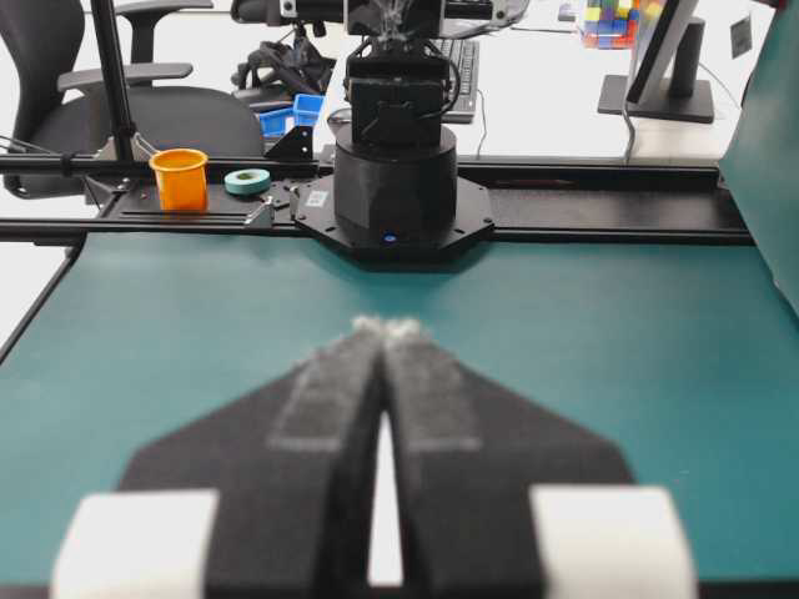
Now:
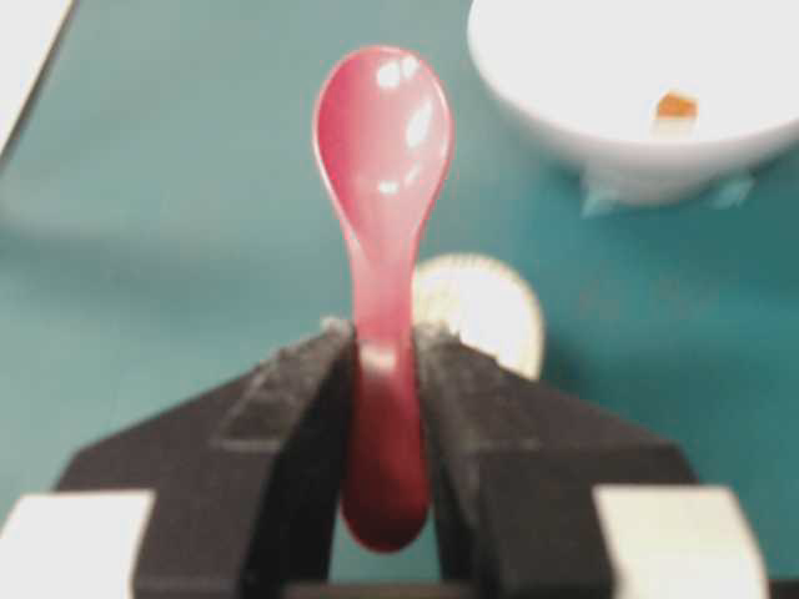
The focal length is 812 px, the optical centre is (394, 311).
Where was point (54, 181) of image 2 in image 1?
out of view
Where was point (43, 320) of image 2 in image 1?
out of view
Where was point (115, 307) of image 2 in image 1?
out of view
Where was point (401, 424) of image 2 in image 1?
out of view
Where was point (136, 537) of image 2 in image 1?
on the gripper
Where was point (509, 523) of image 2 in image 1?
on the gripper
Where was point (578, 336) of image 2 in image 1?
out of view
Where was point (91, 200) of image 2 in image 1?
out of view
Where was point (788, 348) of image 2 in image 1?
out of view
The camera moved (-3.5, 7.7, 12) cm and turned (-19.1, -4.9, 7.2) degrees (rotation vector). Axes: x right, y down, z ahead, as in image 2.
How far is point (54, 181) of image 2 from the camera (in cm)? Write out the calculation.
Same point in image 1: out of view, so can't triangulate
Estimated depth: about 41.9 cm
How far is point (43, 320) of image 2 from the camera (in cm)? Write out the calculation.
Same point in image 1: out of view, so can't triangulate
Estimated depth: about 35.8 cm
